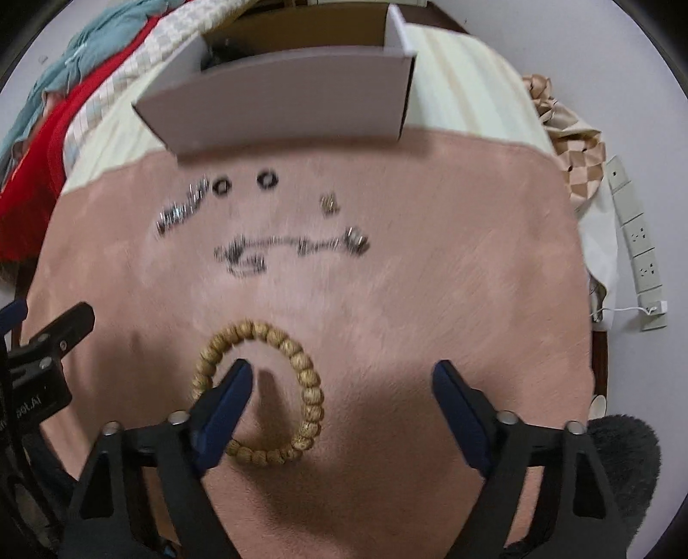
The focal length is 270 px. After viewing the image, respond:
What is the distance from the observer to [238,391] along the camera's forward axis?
9.5 centimetres

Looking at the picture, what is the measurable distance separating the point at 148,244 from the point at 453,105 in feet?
0.850

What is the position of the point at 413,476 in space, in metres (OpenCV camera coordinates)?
(0.037, 0.097, 0.111)

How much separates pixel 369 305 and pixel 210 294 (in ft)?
0.292

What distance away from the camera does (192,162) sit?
0.162m

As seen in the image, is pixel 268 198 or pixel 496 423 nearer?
pixel 496 423

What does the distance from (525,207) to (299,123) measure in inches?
6.29

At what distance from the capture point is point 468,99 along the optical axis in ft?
0.545

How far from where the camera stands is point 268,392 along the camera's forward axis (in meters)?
0.125

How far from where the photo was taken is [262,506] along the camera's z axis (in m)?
0.109

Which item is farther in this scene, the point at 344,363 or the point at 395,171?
the point at 395,171

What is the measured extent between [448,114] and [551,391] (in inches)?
8.28

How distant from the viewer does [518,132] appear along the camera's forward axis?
0.157m

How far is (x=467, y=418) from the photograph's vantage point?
2.97 inches

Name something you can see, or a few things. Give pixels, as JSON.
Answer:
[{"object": "power strip", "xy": [637, 241]}]

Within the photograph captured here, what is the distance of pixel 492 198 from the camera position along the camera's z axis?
0.144m

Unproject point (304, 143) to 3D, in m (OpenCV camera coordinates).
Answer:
(-0.026, -0.101, 0.158)

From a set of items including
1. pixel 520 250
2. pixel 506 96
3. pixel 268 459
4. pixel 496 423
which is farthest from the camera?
pixel 506 96
